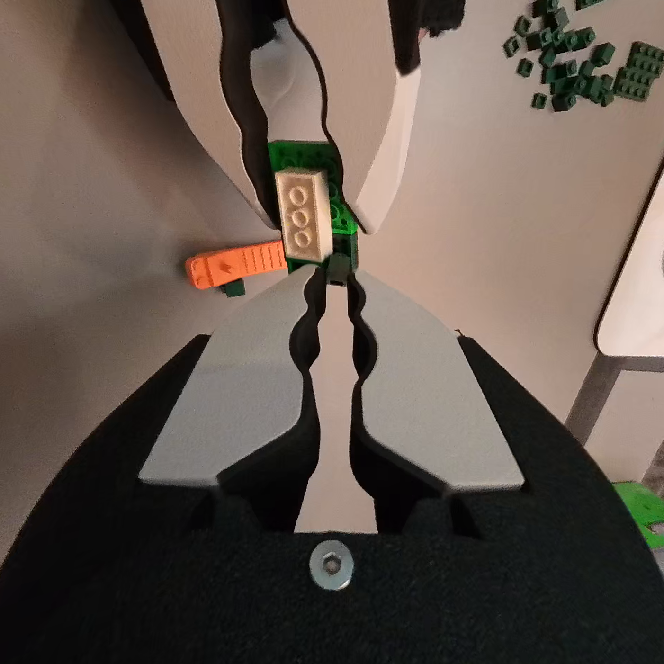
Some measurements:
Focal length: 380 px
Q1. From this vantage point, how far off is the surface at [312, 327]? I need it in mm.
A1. Roughly 102 millimetres

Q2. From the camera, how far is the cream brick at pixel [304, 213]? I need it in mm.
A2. Roughly 132 millimetres

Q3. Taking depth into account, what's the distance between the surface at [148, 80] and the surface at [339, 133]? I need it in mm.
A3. Roughly 107 millimetres

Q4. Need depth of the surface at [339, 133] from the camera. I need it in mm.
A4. Roughly 108 millimetres

